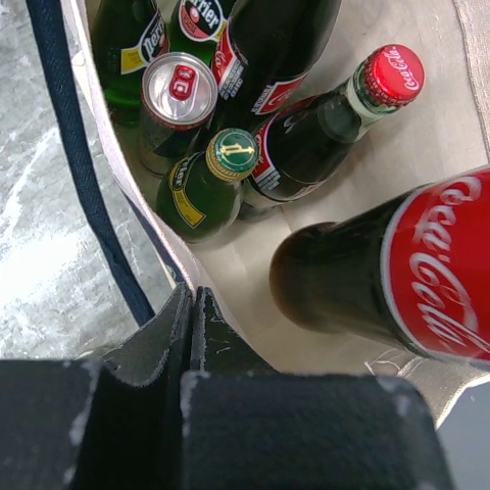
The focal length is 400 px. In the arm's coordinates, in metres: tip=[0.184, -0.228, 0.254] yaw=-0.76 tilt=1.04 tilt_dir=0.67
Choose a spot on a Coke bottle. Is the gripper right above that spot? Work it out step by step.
Coke bottle: at (306, 142)
Spot straight below the gripper: (148, 300)
Gap right in the image ≈ 0.075 m
Gap up in the image ≈ 0.092 m
Image right, in the arm's axes = (cos(yaw), sin(yaw)) = (cos(-0.76), sin(-0.76)) = (0.725, -0.689)
Image up, in the arm's axes = (-sin(yaw), cos(yaw)) = (0.689, 0.725)
Move = gap right × image right + gap up × image up = 0.075 × (0.725, -0.689) + 0.092 × (0.689, 0.725) = (0.118, 0.015) m
Goal = tip + move = (0.184, -0.228) + (0.118, 0.015) = (0.302, -0.213) m
Length of the move = √(0.118² + 0.015²) = 0.119 m
Lined up (within 0.02 m)? 0.119 ≥ 0.02, so no
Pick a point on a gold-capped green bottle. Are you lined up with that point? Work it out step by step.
Gold-capped green bottle: at (199, 194)
Spot straight below the gripper: (148, 300)
Gap right in the image ≈ 0.021 m
Gap up in the image ≈ 0.068 m
Image right, in the arm's axes = (cos(yaw), sin(yaw)) = (cos(-0.76), sin(-0.76)) = (0.725, -0.689)
Image up, in the arm's axes = (-sin(yaw), cos(yaw)) = (0.689, 0.725)
Move = gap right × image right + gap up × image up = 0.021 × (0.725, -0.689) + 0.068 × (0.689, 0.725) = (0.062, 0.035) m
Goal = tip + move = (0.184, -0.228) + (0.062, 0.035) = (0.246, -0.193) m
Length of the move = √(0.062² + 0.035²) = 0.071 m
Lined up (within 0.02 m)? 0.071 ≥ 0.02, so no
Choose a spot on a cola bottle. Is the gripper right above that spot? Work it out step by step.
Cola bottle: at (272, 41)
Spot straight below the gripper: (148, 300)
Gap right in the image ≈ 0.048 m
Gap up in the image ≈ 0.142 m
Image right, in the arm's axes = (cos(yaw), sin(yaw)) = (cos(-0.76), sin(-0.76)) = (0.725, -0.689)
Image up, in the arm's axes = (-sin(yaw), cos(yaw)) = (0.689, 0.725)
Move = gap right × image right + gap up × image up = 0.048 × (0.725, -0.689) + 0.142 × (0.689, 0.725) = (0.133, 0.070) m
Goal = tip + move = (0.184, -0.228) + (0.133, 0.070) = (0.317, -0.158) m
Length of the move = √(0.133² + 0.070²) = 0.150 m
Lined up (within 0.02 m)? 0.150 ≥ 0.02, so no
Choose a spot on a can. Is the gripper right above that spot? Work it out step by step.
Can: at (179, 84)
Spot straight below the gripper: (148, 300)
Gap right in the image ≈ 0.005 m
Gap up in the image ≈ 0.144 m
Image right, in the arm's axes = (cos(yaw), sin(yaw)) = (cos(-0.76), sin(-0.76)) = (0.725, -0.689)
Image up, in the arm's axes = (-sin(yaw), cos(yaw)) = (0.689, 0.725)
Move = gap right × image right + gap up × image up = 0.005 × (0.725, -0.689) + 0.144 × (0.689, 0.725) = (0.103, 0.101) m
Goal = tip + move = (0.184, -0.228) + (0.103, 0.101) = (0.287, -0.127) m
Length of the move = √(0.103² + 0.101²) = 0.144 m
Lined up (within 0.02 m)? 0.144 ≥ 0.02, so no
